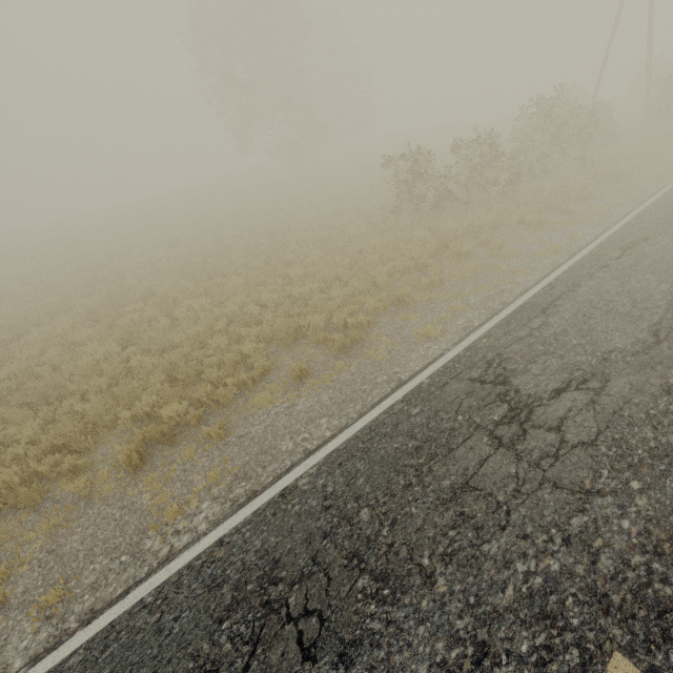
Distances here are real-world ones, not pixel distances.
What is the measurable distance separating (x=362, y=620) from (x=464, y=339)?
201 inches

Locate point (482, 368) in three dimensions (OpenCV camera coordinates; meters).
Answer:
(2.60, 0.57, 6.00)

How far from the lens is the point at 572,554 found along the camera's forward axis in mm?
3430

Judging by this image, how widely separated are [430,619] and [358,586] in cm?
77

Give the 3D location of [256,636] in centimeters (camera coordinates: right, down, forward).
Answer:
(-82, 305, 341)

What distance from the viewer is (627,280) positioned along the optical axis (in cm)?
733

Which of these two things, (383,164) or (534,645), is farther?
(383,164)

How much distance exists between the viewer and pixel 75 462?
6031mm

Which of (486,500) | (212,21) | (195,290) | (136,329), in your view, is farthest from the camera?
(212,21)

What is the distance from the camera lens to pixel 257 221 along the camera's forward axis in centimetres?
1962

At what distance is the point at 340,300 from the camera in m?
9.59

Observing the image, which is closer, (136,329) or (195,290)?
(136,329)

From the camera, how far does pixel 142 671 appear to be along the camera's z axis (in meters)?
3.38

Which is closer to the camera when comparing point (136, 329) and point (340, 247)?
point (136, 329)

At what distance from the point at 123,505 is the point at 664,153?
24.0 metres

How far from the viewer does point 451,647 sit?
304cm

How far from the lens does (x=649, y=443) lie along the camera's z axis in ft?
13.9

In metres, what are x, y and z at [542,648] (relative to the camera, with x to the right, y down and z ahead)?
(1.78, 2.71, 2.92)

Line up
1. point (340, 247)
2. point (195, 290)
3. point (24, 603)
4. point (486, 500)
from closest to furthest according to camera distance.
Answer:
point (486, 500) → point (24, 603) → point (195, 290) → point (340, 247)

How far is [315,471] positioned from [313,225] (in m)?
13.1

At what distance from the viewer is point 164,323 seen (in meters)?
10.3
